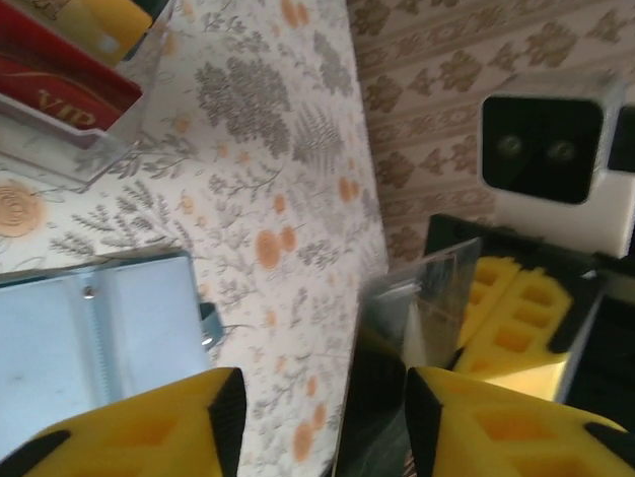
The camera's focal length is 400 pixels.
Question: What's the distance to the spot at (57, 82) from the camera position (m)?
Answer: 0.191 metres

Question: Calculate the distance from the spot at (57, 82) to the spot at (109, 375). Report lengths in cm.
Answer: 15.6 centimetres

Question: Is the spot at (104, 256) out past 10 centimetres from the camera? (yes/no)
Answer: yes

